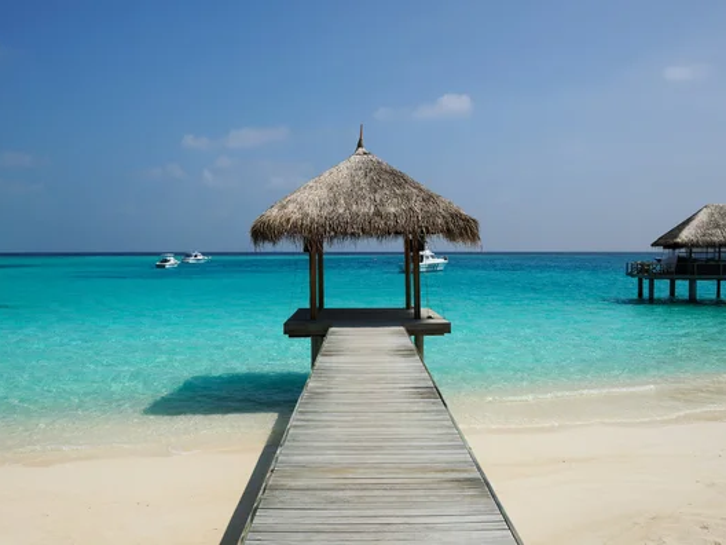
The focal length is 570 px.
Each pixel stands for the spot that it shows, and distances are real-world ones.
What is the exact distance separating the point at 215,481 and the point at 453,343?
9220mm

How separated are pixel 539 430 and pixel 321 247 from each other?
13.3 ft

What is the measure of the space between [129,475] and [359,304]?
19491 mm

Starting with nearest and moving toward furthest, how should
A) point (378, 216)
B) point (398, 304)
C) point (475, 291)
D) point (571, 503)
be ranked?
1. point (571, 503)
2. point (378, 216)
3. point (398, 304)
4. point (475, 291)

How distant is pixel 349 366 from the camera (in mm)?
6023

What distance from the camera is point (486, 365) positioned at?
1121cm

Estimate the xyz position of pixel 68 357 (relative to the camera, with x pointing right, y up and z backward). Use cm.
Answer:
(-634, -182, -1226)

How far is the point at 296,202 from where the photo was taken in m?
8.28

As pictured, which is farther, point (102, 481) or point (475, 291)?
point (475, 291)

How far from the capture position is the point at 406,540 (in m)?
2.63

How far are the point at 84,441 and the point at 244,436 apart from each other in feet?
6.25

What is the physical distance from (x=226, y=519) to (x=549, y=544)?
254cm

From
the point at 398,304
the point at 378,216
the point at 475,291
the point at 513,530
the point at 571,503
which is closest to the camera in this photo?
the point at 513,530

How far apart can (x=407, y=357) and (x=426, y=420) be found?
2.10 m

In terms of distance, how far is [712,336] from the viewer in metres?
15.1

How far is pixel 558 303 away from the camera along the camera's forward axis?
24854 mm

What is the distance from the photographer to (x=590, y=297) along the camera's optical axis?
2796cm

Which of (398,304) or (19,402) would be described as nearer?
(19,402)

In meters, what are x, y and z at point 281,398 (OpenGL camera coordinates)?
(-1.24, -1.90, -8.62)

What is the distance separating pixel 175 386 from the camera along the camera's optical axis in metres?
9.61

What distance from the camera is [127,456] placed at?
245 inches

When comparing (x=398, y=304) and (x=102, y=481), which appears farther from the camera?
(x=398, y=304)

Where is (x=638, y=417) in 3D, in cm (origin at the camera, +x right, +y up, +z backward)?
(366, -192, -760)
